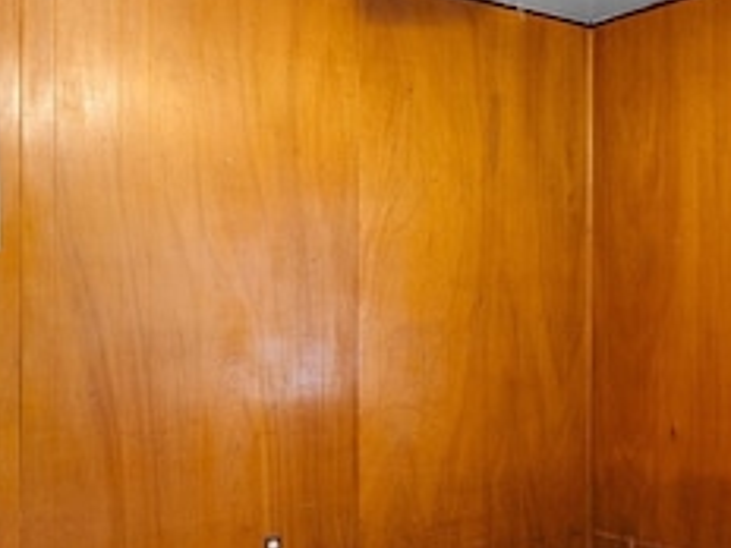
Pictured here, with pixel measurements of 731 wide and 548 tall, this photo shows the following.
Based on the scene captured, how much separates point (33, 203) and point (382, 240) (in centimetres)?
148

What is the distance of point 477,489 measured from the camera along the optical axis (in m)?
4.71

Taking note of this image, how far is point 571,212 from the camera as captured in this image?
509 centimetres

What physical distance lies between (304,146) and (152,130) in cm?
65

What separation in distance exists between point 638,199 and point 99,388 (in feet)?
8.62

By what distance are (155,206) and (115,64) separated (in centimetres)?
53

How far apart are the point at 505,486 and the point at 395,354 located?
0.88 metres

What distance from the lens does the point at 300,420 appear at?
166 inches

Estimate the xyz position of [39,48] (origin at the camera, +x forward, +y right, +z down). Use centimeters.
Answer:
(369, -113, -78)

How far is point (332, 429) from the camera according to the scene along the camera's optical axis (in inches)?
169

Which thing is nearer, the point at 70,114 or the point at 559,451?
the point at 70,114

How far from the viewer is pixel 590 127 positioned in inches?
203

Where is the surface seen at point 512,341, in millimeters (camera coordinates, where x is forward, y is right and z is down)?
(4860, 699, 322)

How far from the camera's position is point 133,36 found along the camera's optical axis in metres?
3.90

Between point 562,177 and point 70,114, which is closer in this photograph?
point 70,114

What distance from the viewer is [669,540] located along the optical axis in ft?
15.3

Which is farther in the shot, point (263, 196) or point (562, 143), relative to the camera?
point (562, 143)

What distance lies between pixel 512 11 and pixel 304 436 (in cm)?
224

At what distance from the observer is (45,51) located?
3705 millimetres

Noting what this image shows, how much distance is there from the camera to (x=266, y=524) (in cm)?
412

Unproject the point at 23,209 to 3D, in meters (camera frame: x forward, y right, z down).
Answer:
(3.65, -1.17, -0.22)
